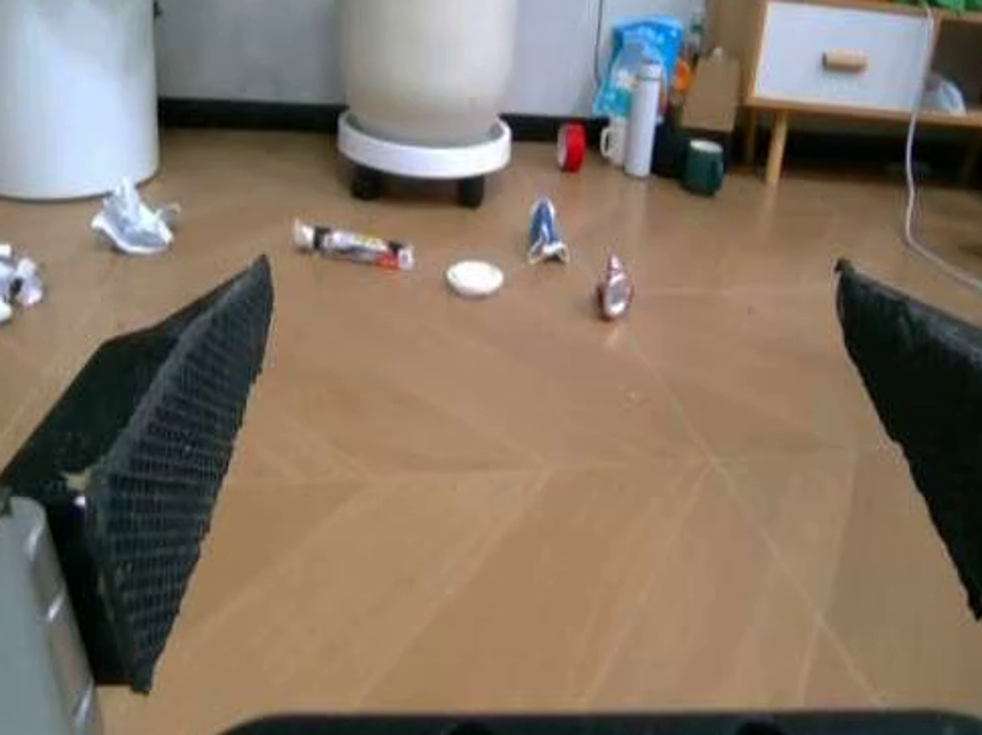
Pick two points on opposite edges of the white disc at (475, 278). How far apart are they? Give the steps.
Physical size: about 8.9 cm
Opposite edges: (447, 278), (502, 278)
Apparent size = 502 - 447 = 55 px
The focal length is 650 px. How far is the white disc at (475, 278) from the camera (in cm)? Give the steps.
Depth = focal length * physical size / apparent size = 650 * 8.9 / 55 = 105.2 cm
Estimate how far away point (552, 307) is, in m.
1.034
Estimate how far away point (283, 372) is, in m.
0.834
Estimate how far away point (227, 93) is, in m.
1.696
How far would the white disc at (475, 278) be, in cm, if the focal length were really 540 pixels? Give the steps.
Depth = focal length * physical size / apparent size = 540 * 8.9 / 55 = 87.4 cm
